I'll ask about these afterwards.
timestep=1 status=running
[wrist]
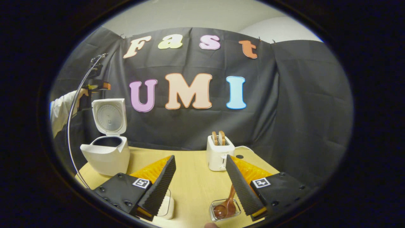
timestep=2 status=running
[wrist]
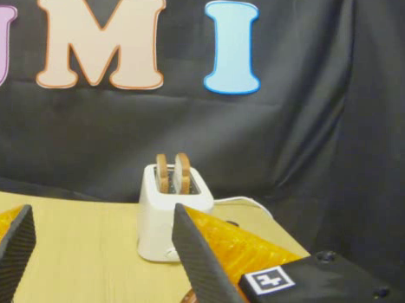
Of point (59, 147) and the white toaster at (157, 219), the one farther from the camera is point (59, 147).
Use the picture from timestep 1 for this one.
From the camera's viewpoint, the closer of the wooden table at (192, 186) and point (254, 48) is the wooden table at (192, 186).
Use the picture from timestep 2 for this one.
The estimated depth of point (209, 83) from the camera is 78.6 centimeters.
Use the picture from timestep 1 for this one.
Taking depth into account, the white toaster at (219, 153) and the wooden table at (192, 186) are 22.1 centimeters apart.
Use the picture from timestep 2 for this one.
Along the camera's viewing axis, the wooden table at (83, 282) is 42.3 centimeters out.
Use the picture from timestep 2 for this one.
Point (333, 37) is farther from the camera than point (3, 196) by 24.9 centimeters.
